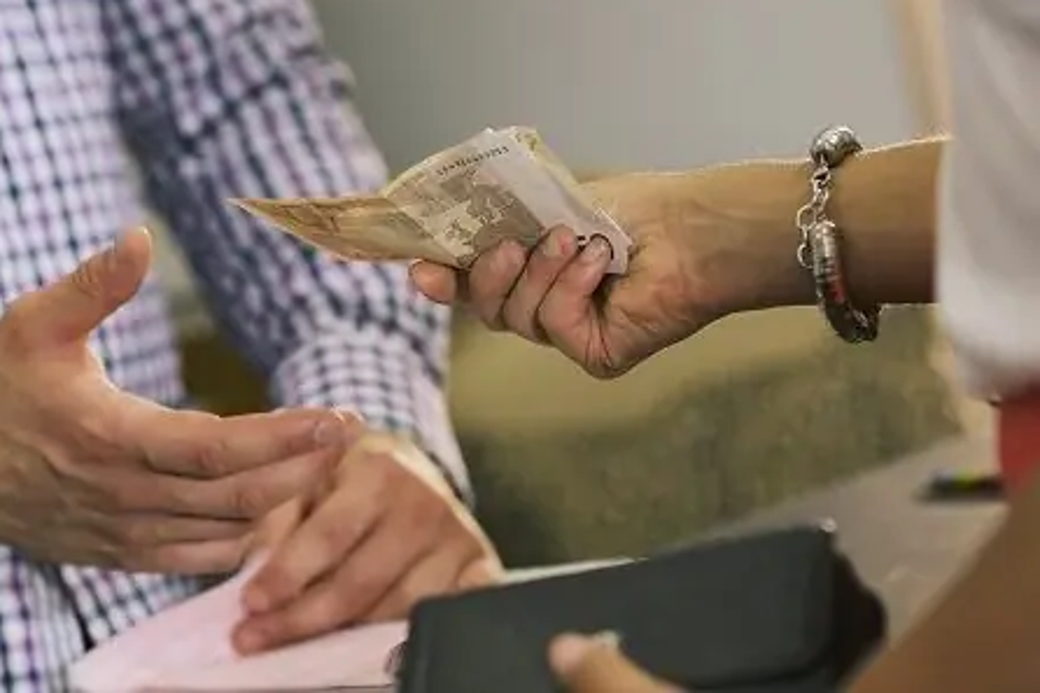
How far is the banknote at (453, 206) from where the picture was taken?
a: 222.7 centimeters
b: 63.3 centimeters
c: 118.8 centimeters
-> c
